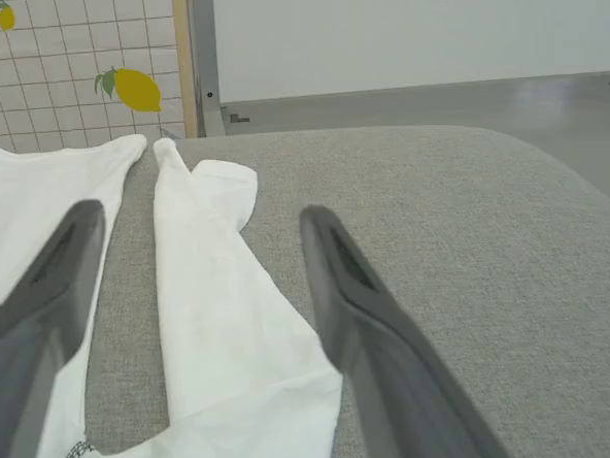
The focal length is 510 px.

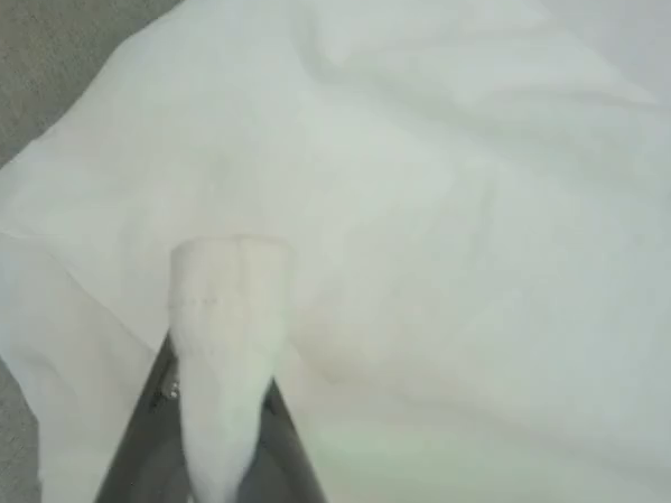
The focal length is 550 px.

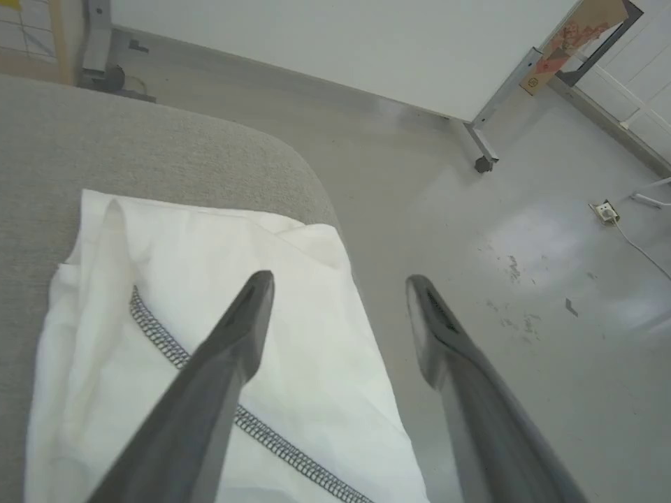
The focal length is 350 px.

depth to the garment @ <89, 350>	6 in
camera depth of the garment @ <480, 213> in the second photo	6 in
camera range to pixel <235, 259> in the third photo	8 in
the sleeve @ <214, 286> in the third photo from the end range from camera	11 in
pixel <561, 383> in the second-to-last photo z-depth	5 in
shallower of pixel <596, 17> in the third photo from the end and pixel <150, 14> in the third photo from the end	Pixel <150, 14> in the third photo from the end
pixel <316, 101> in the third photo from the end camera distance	47 in
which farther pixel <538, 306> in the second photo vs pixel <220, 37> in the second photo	Pixel <220, 37> in the second photo
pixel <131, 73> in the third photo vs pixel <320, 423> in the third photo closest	Pixel <320, 423> in the third photo
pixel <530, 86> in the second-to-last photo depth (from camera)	6 in
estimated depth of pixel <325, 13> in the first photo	41 in
